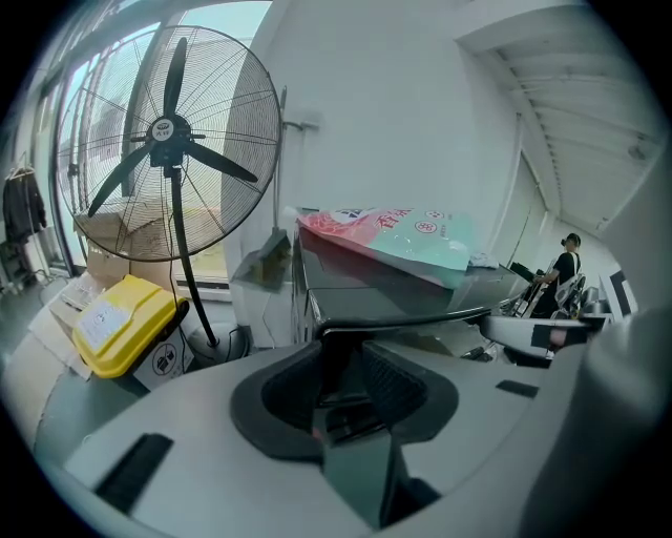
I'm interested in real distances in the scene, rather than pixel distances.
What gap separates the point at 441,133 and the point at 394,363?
1.200m

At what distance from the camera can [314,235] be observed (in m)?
0.233

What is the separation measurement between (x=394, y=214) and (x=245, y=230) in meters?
0.700

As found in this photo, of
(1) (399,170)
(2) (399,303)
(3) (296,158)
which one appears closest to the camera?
(2) (399,303)

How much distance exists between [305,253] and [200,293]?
136.9 centimetres

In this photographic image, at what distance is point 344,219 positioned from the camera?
20.6 cm

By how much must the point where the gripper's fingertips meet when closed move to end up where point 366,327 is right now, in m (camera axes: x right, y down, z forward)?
(0.014, -0.008, 0.001)

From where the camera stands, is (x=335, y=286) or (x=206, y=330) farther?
(x=206, y=330)

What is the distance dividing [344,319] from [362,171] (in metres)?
0.799

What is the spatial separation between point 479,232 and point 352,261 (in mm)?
1598

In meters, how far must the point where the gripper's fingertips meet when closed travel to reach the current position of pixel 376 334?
0.022

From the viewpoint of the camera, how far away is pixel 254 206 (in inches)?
20.45

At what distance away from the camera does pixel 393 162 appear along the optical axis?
2.367 feet

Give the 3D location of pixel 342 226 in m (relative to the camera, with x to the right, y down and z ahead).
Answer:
(0.007, -0.051, 0.199)

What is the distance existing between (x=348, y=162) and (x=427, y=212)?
661 millimetres

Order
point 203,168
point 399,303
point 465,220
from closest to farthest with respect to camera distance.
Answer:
point 399,303
point 465,220
point 203,168

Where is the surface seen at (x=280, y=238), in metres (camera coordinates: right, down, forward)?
(-0.255, -0.128, 0.689)

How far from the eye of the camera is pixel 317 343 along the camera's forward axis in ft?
0.333

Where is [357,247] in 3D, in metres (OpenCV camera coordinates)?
(0.024, -0.022, 0.184)

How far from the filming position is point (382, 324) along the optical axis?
0.114 metres

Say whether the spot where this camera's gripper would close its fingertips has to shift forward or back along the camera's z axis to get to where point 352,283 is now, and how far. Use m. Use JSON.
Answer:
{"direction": "forward", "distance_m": 0.031}

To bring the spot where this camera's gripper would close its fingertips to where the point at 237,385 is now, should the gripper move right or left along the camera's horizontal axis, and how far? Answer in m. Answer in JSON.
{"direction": "left", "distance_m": 0.053}

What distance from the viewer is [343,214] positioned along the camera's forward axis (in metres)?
0.214

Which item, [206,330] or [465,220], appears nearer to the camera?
[465,220]

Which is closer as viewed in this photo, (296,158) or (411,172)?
(296,158)

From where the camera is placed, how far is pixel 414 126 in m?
0.641

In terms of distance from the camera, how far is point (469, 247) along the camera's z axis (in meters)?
0.128
